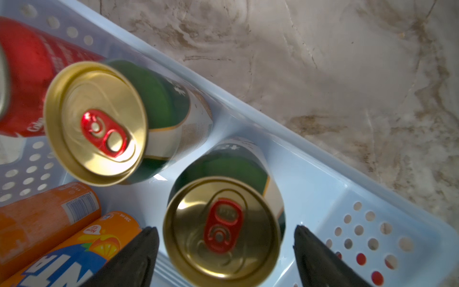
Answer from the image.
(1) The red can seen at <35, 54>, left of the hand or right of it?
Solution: left
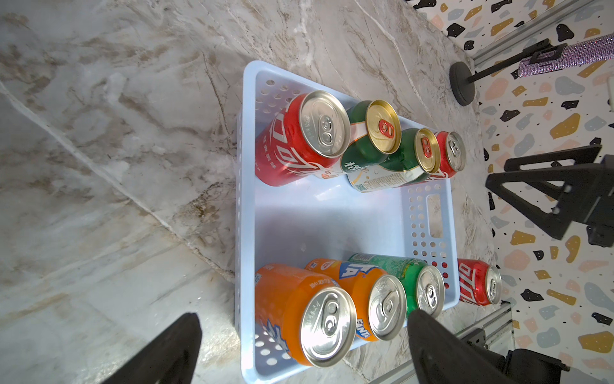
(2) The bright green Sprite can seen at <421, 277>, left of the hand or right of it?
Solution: right
